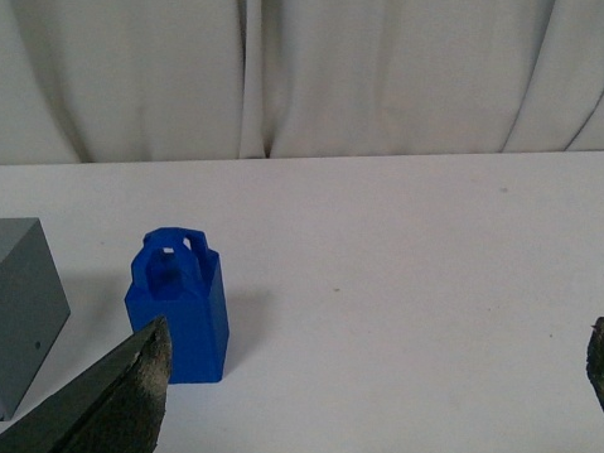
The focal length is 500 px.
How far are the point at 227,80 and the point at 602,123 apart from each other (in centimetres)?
43.7

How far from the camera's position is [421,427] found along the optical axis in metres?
0.284

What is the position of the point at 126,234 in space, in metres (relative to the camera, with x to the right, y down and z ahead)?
(-0.160, 0.007, 0.469)

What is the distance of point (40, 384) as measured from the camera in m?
0.320

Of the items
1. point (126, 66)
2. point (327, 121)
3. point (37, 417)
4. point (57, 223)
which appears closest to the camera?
point (37, 417)

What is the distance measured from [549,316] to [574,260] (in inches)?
3.35

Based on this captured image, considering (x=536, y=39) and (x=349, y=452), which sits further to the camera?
(x=536, y=39)

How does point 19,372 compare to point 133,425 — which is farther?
point 19,372

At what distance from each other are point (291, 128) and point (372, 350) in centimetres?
31.7

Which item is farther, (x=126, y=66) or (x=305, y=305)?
(x=126, y=66)

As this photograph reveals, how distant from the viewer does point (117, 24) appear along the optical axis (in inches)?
19.74

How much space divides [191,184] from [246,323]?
0.775 feet

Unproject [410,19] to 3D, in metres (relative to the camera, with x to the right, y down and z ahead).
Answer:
(0.111, -0.212, 0.503)

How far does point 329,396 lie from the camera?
12.03 inches

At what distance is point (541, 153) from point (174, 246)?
50.3 cm

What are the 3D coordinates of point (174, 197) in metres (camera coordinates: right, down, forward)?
(-0.131, -0.030, 0.527)

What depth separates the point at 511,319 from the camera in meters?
0.358

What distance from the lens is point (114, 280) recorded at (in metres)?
0.408

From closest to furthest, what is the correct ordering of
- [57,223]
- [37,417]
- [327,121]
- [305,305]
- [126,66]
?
[37,417]
[305,305]
[57,223]
[126,66]
[327,121]

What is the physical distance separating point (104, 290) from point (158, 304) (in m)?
0.140

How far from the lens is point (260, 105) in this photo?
0.554m

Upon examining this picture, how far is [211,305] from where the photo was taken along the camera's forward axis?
0.289 m

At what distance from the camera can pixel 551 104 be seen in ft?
1.819
